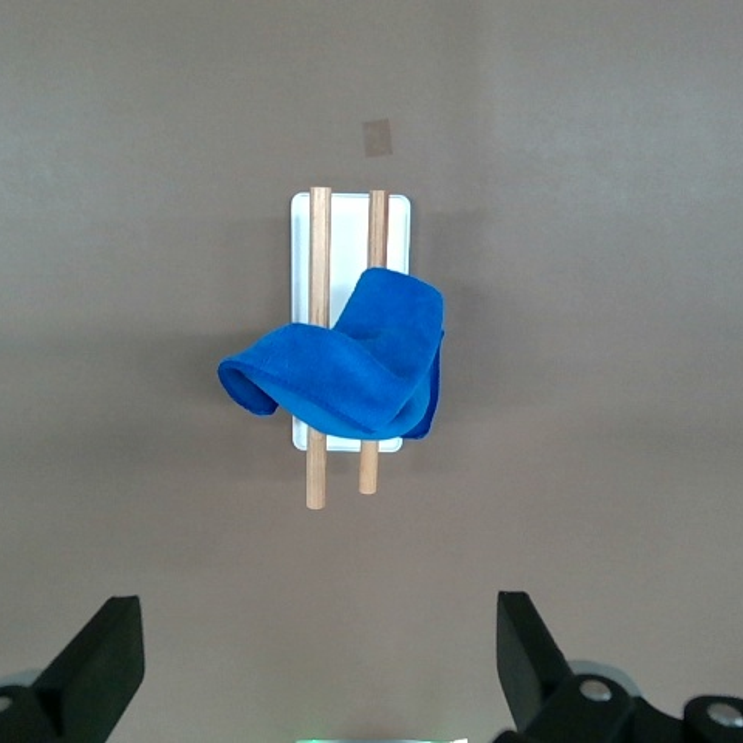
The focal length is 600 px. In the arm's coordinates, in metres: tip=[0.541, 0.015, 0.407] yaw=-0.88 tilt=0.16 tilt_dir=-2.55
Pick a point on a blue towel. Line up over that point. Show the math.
Blue towel: at (361, 380)
Where the gripper would land: (350, 386)
Offset right in the image ≈ 0.007 m
Offset up in the image ≈ 0.004 m
Image right, in the arm's axes = (cos(yaw), sin(yaw)) = (cos(-0.88), sin(-0.88)) = (0.637, -0.771)
Image up, in the arm's axes = (-sin(yaw), cos(yaw)) = (0.771, 0.637)
Move = offset right × image right + offset up × image up = 0.007 × (0.637, -0.771) + 0.004 × (0.771, 0.637) = (0.008, -0.003) m
New position = tip + move = (0.541, 0.015) + (0.008, -0.003) = (0.549, 0.012) m
Length of the move = √(0.008² + (-0.003)²) = 0.009 m
Lined up before the move (within 0.02 m)? 0.009 < 0.02, so yes
